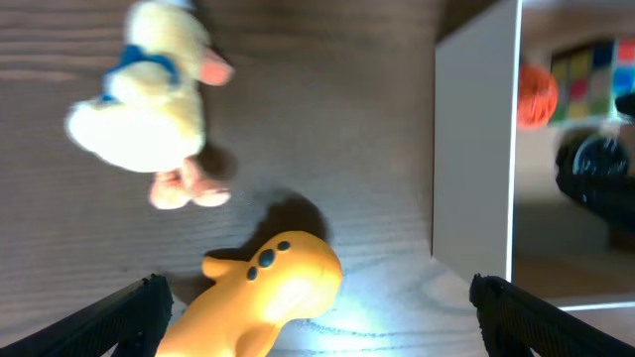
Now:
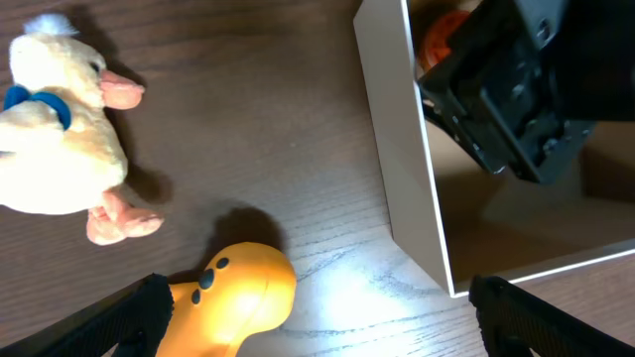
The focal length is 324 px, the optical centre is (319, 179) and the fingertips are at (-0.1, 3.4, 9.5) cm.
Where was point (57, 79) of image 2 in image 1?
[170, 46]
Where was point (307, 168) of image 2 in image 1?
[362, 172]
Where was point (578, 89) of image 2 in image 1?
out of view
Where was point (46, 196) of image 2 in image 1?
[136, 151]
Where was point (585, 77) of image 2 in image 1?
out of view
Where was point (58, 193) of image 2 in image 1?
[146, 151]
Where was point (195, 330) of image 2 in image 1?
[243, 306]
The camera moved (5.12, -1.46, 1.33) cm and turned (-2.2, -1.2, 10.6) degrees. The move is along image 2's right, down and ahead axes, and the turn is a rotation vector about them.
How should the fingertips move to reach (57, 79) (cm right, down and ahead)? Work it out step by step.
Match in image 1: (170, 46)
Lens distortion: small
Without the rotation = (170, 46) rotated by (2.2, 1.2, -10.6) degrees = (153, 62)
Shift in x = 153 − 57 = 96 px
Pixels from centre = 153 − 319 = -166 px
Depth = (focal length × move right − pixels from centre × move ahead) / shift = (324 × 5.12 − (-166) × 1.33) / 96 = (1658.88 − (-220.78)) / 96 = 1879.66 / 96 = 19.6 cm
Right of the camera ≈ -16.2 cm
Down from the camera ≈ -6.1 cm
From the fingertips = (right, down, depth) − fingertips = (-16.2, -6.1, 19.6) − (-0.1, 3.4, 9.5) = (-16.1, -9.5, 10.1) cm
Would closing now pinch that exact spot? no
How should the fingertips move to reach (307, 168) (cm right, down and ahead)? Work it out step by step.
Match in image 1: (362, 172)
Lens distortion: small
Without the rotation = (362, 172) rotated by (2.2, 1.2, -10.6) degrees = (366, 151)
Shift in x = 366 − 307 = 59 px
Pixels from centre = 366 − 319 = 47 px
Depth = (focal length × move right − pixels from centre × move ahead) / shift = (324 × 5.12 − 47 × 1.33) / 59 = (1658.88 − 62.51) / 59 = 1596.37 / 59 = 27.1 cm
Right of the camera = (x − centre x) × depth / focal length = (307 − 319) × 27.1 / 324 = -1.0 cm
Down from the camera = (y − centre y) × depth / focal length = (168 − 179) × 27.1 / 324 = -0.9 cm
From the fingertips = (right, down, depth) − fingertips = (-1.0, -0.9, 27.1) − (-0.1, 3.4, 9.5) = (-0.9, -4.3, 17.6) cm
Would closing now pinch that exact spot? no
